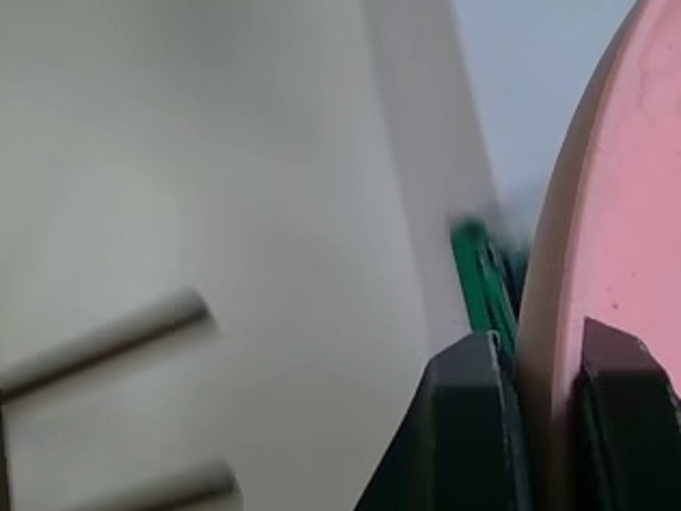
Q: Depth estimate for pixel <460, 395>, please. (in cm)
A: approximately 7.3 centimeters
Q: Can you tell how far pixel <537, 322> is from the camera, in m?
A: approximately 0.081 meters
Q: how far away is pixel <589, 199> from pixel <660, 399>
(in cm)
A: approximately 2.2 centimeters
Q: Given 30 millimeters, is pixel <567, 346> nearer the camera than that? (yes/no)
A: no
